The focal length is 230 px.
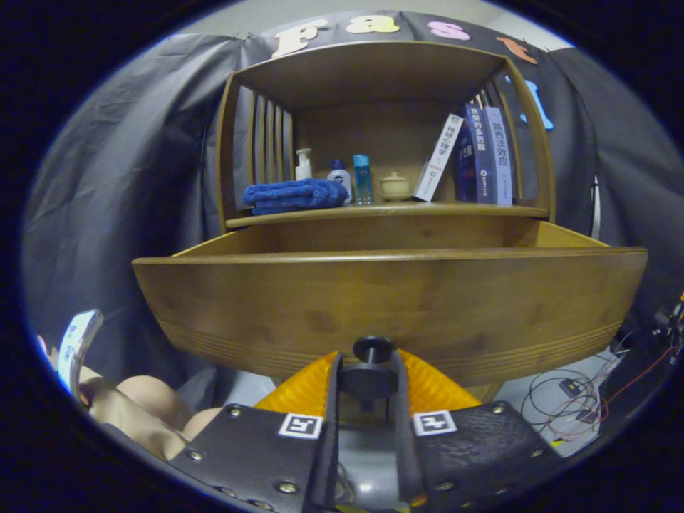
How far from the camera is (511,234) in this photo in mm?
350

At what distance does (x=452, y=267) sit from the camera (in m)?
0.118

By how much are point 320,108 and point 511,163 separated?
1.887 ft

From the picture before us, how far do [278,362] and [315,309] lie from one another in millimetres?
76

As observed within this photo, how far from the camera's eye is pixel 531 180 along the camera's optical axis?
306mm

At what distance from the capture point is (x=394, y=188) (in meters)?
0.524

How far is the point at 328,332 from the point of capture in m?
0.149

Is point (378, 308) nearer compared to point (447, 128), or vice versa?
point (378, 308)

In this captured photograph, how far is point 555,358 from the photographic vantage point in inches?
4.63

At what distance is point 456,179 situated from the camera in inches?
21.26

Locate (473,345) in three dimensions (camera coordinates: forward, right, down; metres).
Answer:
(0.129, 0.088, 0.069)

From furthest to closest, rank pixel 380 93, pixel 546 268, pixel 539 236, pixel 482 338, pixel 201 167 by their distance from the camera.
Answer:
pixel 201 167, pixel 380 93, pixel 539 236, pixel 482 338, pixel 546 268

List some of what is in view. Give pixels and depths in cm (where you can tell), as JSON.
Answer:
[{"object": "white pump bottle", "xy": [303, 165], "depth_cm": 57.5}, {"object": "slim blue bottle", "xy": [362, 178], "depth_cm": 55.1}, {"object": "cabinet", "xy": [385, 128], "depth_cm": 57.7}, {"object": "small cream lidded jar", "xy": [394, 185], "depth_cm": 52.1}, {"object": "phone", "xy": [76, 345]}, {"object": "wooden drawer", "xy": [392, 299], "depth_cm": 13.1}]

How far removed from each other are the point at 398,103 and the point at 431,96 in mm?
106

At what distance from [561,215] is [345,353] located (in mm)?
933

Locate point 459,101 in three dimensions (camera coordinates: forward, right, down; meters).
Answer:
(0.474, 0.325, -0.539)

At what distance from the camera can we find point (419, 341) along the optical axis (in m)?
0.136

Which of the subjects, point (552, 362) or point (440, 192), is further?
point (440, 192)
